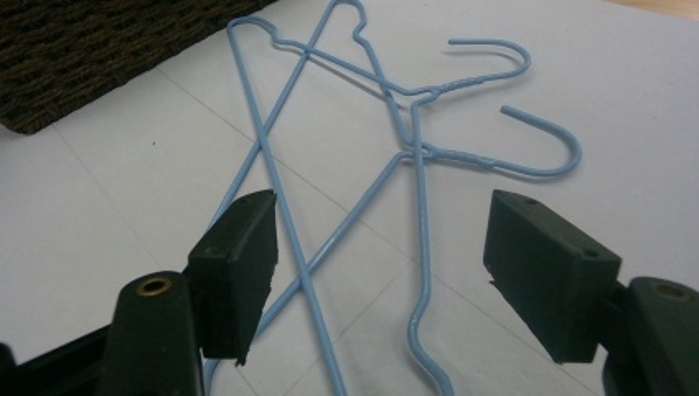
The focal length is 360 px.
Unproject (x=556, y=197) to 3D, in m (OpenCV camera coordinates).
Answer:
(0.112, -0.001, 0.191)

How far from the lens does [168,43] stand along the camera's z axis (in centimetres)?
31.6

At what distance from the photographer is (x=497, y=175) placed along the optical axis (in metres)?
0.204

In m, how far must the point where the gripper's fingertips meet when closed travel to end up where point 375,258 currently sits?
0.073

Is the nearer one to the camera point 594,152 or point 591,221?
point 591,221

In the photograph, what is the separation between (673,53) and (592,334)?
286 millimetres

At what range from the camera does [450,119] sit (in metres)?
0.235

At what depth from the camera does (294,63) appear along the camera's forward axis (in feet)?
0.970

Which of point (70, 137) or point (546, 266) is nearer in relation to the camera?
point (546, 266)

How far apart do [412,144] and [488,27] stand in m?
0.151

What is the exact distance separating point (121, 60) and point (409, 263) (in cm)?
29.0

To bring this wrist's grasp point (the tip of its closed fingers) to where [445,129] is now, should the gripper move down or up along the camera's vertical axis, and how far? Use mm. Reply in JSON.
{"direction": "up", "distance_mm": 53}

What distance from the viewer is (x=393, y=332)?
15.8 cm

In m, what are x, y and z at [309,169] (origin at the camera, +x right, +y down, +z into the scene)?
(-0.024, -0.018, 0.223)

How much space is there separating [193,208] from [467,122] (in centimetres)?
18.0

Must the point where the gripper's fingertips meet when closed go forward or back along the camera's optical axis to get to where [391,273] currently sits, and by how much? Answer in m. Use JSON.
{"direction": "forward", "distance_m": 0.063}

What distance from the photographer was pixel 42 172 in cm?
25.0

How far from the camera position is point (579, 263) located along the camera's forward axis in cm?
6.8

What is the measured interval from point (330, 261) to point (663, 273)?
0.153m

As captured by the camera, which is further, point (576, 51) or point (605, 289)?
point (576, 51)

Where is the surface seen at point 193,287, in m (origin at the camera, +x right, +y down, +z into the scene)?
(-0.030, 0.017, 0.069)

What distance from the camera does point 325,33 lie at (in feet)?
1.044

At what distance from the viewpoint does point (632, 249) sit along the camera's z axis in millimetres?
168

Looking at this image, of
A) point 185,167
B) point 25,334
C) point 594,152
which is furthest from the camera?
point 185,167

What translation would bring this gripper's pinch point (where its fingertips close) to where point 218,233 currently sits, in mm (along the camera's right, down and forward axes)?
(-37, -1, -36)

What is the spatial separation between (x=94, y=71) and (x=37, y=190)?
0.107 meters

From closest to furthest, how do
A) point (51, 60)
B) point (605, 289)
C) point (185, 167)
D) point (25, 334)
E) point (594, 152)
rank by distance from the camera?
point (605, 289) < point (25, 334) < point (594, 152) < point (185, 167) < point (51, 60)
